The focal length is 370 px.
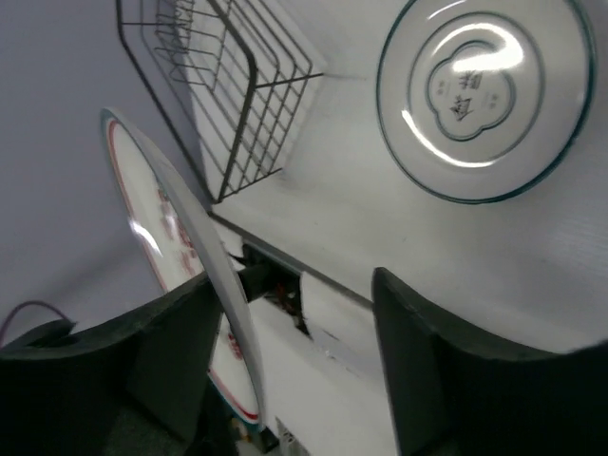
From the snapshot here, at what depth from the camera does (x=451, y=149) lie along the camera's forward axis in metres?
0.334

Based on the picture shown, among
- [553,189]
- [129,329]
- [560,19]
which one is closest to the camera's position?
[129,329]

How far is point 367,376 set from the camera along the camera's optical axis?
550 millimetres

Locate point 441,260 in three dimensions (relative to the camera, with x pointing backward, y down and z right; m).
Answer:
(-0.382, 0.036, 0.132)

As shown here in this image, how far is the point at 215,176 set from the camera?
2.608ft

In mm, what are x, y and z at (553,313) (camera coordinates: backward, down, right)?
(-306, 74, 200)

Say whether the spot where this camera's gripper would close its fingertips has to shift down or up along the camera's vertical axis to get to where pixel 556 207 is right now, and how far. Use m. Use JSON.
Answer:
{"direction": "up", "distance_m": 0.033}

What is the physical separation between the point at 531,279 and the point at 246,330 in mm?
280

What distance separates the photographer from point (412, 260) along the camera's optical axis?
0.415 metres

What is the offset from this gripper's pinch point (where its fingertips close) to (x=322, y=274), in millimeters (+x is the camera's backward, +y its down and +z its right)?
(-426, 56, 21)

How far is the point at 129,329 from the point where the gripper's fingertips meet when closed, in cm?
7.5

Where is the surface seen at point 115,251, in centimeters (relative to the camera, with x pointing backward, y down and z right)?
(-81.1, 5.7, -43.2)

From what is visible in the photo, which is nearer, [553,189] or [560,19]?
[560,19]

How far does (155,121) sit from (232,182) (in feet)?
0.749

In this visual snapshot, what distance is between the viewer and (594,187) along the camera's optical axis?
0.257 m

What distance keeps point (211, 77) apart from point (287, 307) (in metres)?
0.442

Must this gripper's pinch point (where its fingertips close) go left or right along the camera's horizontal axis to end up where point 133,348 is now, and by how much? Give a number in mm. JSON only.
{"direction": "left", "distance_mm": 30}

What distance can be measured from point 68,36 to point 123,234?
0.389m

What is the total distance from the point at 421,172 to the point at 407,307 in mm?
293

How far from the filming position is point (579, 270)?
11.02 inches

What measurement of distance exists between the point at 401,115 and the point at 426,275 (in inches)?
6.77

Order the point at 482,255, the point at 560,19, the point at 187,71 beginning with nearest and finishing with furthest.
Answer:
the point at 560,19 < the point at 482,255 < the point at 187,71

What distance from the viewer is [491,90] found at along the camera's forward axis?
0.291m

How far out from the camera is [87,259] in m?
0.782

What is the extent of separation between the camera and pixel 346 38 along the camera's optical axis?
393mm

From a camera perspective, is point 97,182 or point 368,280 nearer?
point 368,280

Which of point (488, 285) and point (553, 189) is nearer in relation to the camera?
point (553, 189)
